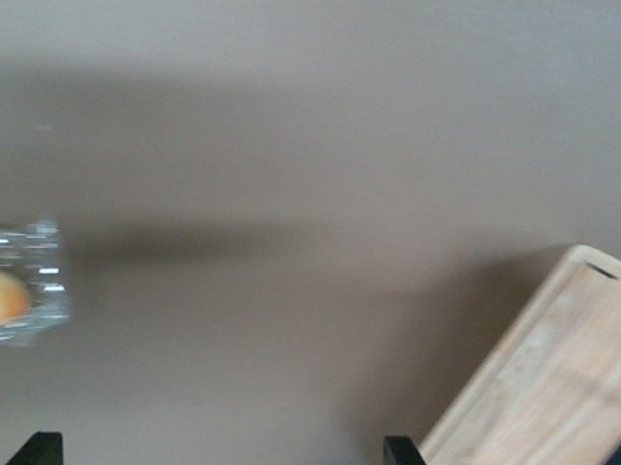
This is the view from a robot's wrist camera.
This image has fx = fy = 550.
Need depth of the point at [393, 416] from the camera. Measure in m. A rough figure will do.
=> That's 0.59 m.
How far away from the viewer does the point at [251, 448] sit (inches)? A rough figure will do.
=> Close to 21 in.
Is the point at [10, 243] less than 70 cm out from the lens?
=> yes
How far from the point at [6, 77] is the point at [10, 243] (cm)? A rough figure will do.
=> Somewhere around 12 cm.
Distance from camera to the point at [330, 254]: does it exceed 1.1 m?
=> no
